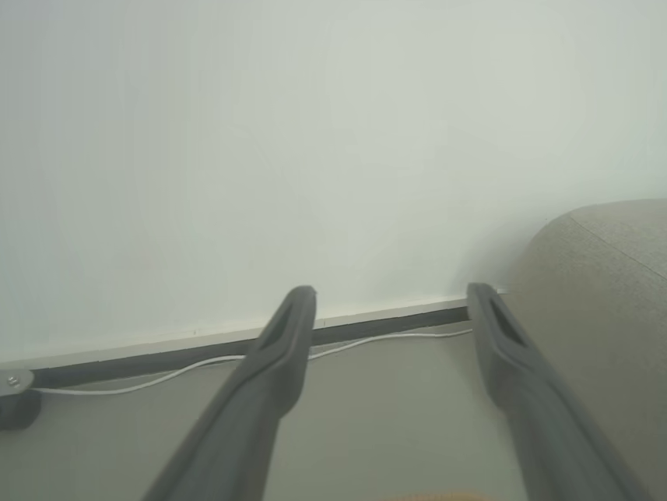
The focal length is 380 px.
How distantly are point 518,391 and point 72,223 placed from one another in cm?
60.2

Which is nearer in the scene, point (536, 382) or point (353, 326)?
point (536, 382)

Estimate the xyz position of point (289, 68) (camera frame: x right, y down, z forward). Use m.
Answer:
(-0.051, -0.223, 0.488)

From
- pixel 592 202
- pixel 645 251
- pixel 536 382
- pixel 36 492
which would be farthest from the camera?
pixel 592 202

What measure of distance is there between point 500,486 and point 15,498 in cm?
65.0

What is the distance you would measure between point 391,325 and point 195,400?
1.231ft

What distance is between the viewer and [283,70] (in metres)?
0.49

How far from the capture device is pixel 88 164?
0.51m

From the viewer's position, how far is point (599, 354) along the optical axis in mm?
445

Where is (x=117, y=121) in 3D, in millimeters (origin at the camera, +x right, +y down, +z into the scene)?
(-248, -150, 486)

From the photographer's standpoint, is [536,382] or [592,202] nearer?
[536,382]

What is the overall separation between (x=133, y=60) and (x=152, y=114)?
0.195ft

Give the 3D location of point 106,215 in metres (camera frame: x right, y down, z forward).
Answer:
(-0.292, -0.045, 0.544)

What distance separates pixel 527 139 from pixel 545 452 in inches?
26.07

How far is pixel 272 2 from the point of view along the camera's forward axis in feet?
1.47

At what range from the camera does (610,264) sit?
44.6cm

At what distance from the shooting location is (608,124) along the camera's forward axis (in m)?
0.62

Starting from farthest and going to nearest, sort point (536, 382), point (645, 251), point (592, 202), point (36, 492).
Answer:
point (592, 202) > point (36, 492) > point (645, 251) > point (536, 382)

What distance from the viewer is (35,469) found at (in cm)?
54.9

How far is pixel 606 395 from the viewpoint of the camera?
433 millimetres

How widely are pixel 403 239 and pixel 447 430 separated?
33.1 cm

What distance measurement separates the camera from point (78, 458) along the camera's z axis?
22.16 inches

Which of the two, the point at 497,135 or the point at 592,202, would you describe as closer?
the point at 497,135
